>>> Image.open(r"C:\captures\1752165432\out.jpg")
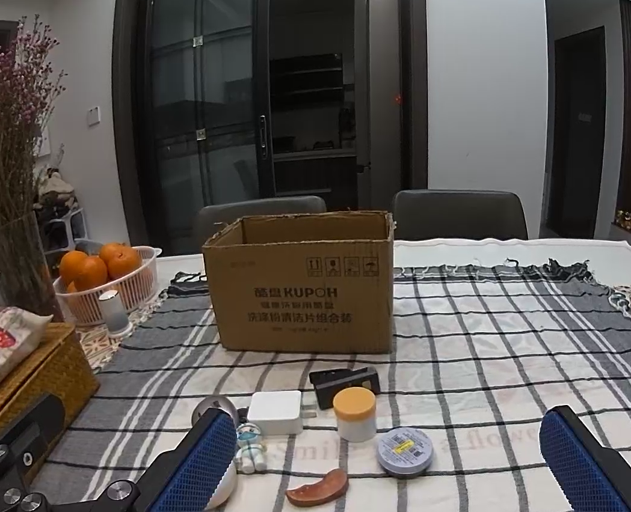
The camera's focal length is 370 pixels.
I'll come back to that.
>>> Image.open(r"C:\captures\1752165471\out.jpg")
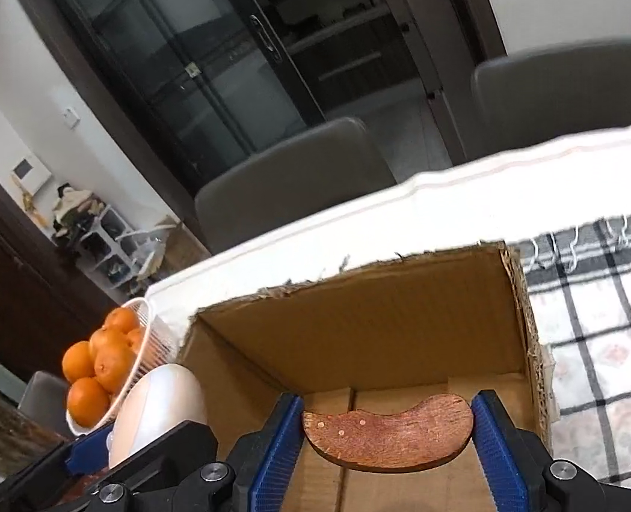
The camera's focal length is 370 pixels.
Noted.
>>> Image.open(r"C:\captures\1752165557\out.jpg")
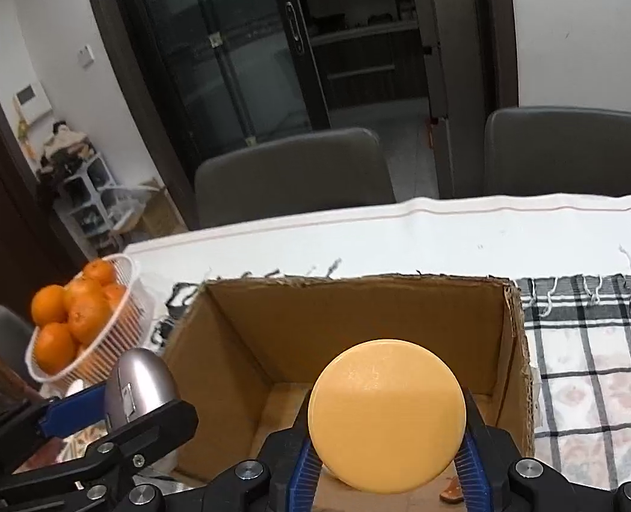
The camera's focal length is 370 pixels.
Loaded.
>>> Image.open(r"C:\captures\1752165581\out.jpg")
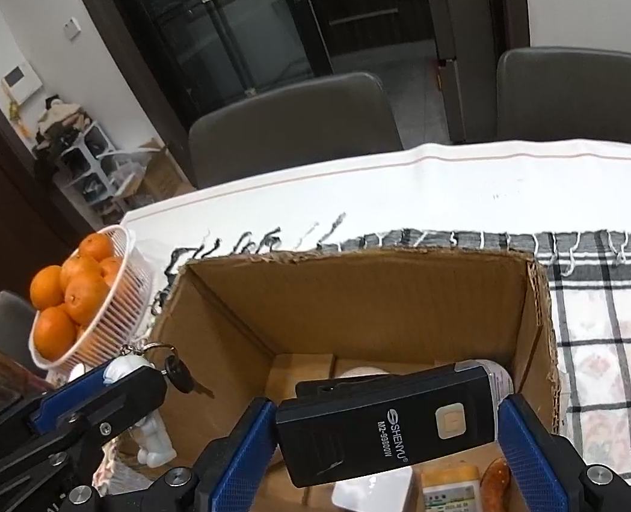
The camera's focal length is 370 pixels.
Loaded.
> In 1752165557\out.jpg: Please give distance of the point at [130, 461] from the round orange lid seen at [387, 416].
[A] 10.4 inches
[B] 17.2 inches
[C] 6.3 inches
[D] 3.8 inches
[D] 3.8 inches
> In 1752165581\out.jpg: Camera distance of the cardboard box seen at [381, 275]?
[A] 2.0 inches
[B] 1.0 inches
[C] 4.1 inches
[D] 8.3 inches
[D] 8.3 inches
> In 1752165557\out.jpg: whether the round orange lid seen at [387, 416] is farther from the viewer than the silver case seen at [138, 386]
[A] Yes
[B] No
[B] No
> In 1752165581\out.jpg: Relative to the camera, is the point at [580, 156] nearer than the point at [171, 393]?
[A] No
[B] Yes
[A] No
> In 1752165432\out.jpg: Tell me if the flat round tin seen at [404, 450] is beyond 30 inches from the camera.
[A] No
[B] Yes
[A] No
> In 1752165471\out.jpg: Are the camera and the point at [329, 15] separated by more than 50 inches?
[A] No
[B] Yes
[B] Yes
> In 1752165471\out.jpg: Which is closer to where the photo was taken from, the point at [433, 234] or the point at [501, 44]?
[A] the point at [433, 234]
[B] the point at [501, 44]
[A] the point at [433, 234]
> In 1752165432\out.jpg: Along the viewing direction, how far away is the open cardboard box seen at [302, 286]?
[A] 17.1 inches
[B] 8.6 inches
[A] 17.1 inches
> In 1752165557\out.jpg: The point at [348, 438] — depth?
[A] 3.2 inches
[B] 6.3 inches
[A] 3.2 inches
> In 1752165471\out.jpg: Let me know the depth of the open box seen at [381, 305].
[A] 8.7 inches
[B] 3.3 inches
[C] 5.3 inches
[A] 8.7 inches
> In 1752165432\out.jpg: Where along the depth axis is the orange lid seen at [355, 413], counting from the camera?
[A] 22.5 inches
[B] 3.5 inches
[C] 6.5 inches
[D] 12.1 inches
[D] 12.1 inches
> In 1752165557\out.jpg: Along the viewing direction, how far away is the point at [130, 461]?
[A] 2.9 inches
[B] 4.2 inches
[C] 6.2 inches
[B] 4.2 inches
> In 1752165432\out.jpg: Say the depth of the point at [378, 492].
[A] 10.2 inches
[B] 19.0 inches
[A] 10.2 inches
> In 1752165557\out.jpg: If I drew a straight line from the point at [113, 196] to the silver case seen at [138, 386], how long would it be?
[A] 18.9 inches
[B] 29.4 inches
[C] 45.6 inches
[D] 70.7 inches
[D] 70.7 inches
